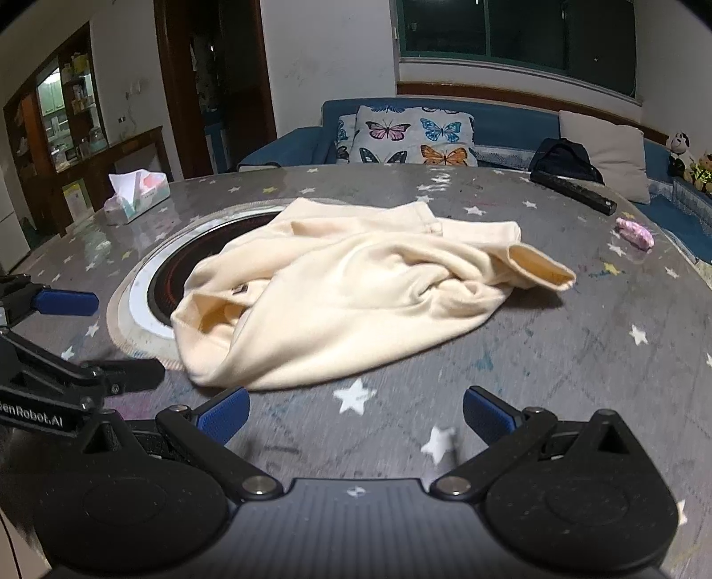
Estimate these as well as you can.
Input: In this image, which is closer: the spot at pixel (189,89) or the spot at pixel (595,122)?
Options: the spot at pixel (595,122) | the spot at pixel (189,89)
Output: the spot at pixel (595,122)
Input: In this image, which is closer: the spot at pixel (580,202) or the spot at pixel (380,449)?
Options: the spot at pixel (580,202) | the spot at pixel (380,449)
Output: the spot at pixel (380,449)
Input: In this image, which is closer: the spot at pixel (455,439) or the spot at pixel (347,166)?
Options: the spot at pixel (347,166) | the spot at pixel (455,439)
Output: the spot at pixel (455,439)
Input: What's the camera depth reading for the spot at pixel (484,38)?
Options: 1.75 meters | 1.12 meters
Output: 1.75 meters
